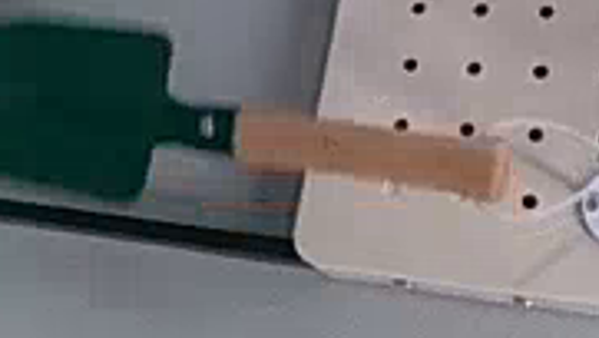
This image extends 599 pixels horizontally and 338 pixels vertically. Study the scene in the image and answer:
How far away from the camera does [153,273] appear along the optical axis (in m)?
0.363

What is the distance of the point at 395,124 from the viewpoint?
31.4 centimetres

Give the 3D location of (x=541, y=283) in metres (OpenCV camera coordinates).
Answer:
(0.095, 0.045, 0.276)

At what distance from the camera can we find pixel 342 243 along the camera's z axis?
1.006 feet

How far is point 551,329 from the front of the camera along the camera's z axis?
0.973ft

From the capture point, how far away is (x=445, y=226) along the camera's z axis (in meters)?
0.295

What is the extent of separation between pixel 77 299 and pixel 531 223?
8.88 inches

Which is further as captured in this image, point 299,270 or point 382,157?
point 299,270

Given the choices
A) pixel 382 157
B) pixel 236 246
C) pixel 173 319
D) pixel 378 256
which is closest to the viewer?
pixel 382 157

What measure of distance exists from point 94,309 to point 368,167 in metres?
0.209

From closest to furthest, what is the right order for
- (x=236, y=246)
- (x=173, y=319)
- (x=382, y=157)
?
(x=382, y=157), (x=236, y=246), (x=173, y=319)

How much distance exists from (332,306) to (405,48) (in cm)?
12.2

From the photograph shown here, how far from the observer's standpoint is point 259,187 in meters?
0.358

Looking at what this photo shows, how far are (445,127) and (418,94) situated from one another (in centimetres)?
2.0

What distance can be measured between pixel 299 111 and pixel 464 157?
0.168 meters

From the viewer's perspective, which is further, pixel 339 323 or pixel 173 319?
pixel 173 319

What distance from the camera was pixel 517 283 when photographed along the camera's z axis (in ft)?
0.916

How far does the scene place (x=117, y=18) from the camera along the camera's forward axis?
416 millimetres

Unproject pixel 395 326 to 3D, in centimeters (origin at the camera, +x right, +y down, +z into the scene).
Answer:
(4.3, 6.9, 31.9)

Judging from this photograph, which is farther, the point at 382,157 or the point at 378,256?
the point at 378,256

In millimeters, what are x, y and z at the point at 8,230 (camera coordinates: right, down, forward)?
(-152, 32, 396)

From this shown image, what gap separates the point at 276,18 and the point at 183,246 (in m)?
0.130

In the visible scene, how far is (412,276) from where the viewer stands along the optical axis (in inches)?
11.55
